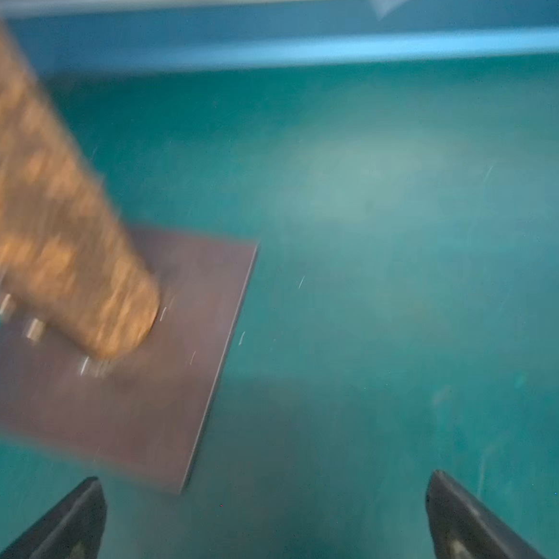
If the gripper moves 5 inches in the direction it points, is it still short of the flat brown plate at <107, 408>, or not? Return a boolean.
False
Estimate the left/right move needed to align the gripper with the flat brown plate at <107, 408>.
Estimate: 3.2 inches left.
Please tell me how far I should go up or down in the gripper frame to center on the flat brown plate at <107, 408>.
Move 1.6 inches down.
